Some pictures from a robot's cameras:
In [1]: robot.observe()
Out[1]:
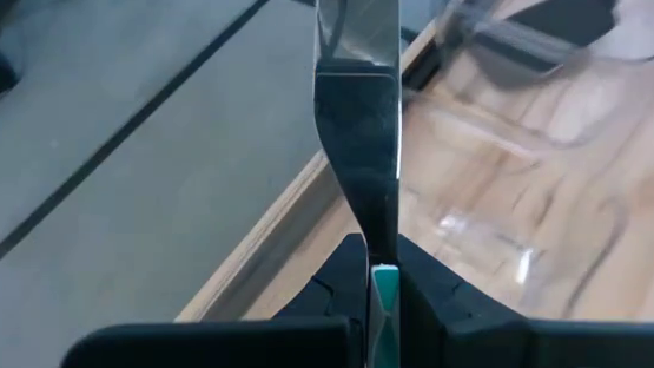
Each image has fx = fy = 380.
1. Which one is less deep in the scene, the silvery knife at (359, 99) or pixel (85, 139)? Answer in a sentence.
Of the silvery knife at (359, 99) and pixel (85, 139), nearest the camera position is the silvery knife at (359, 99).
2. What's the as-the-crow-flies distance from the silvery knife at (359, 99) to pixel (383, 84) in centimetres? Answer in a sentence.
The actual distance between the silvery knife at (359, 99) and pixel (383, 84) is close to 0.6 centimeters.
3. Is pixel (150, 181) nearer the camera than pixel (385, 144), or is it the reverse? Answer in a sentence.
Pixel (150, 181) and pixel (385, 144) differ in depth, and the closer of them is pixel (385, 144).
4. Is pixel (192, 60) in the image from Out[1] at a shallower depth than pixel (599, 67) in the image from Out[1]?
No.
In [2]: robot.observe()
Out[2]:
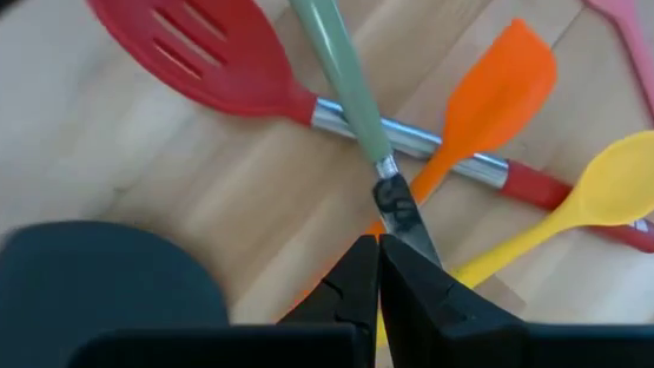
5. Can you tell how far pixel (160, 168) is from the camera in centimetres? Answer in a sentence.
Looking through the camera, pixel (160, 168) is about 19.1 centimeters away.
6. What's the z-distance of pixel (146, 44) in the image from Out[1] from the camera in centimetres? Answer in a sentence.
Along the camera's viewing axis, pixel (146, 44) in the image from Out[1] is 216.6 centimeters out.
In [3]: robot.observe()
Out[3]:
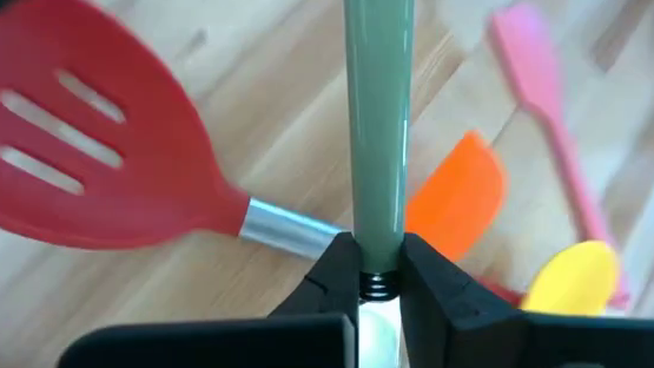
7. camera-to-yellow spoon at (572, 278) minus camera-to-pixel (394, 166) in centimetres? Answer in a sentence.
The front-to-back separation from pixel (394, 166) back to the yellow spoon at (572, 278) is 10.2 centimeters.
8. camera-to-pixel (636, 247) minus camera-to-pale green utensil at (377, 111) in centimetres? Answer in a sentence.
The distance from the camera to pixel (636, 247) exceeds that to the pale green utensil at (377, 111) by 17.9 centimeters.
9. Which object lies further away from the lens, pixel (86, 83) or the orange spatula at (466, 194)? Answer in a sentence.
Comparing the orange spatula at (466, 194) and pixel (86, 83), the more distant object is the orange spatula at (466, 194).
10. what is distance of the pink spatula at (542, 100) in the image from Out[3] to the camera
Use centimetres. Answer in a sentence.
Looking through the camera, the pink spatula at (542, 100) in the image from Out[3] is about 22.5 centimeters away.
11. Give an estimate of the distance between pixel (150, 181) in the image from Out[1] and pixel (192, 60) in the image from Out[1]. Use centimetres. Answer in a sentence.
A straight line from pixel (150, 181) in the image from Out[1] to pixel (192, 60) in the image from Out[1] would be 71.6 centimeters long.
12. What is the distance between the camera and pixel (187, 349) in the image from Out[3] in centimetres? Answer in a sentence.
Judging by eye, pixel (187, 349) in the image from Out[3] is 3.5 centimeters from the camera.
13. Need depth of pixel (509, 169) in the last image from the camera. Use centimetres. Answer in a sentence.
Seen from the camera, pixel (509, 169) in the last image lies at a depth of 21.6 centimeters.
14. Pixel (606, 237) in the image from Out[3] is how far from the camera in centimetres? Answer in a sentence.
The camera is separated from pixel (606, 237) in the image from Out[3] by 24.1 centimeters.
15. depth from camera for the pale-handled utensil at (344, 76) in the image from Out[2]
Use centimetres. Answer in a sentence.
Measured from the camera, the pale-handled utensil at (344, 76) in the image from Out[2] is 17.7 centimeters away.
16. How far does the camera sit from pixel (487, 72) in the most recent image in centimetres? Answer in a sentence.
Pixel (487, 72) in the most recent image sits 21.2 centimeters from the camera.
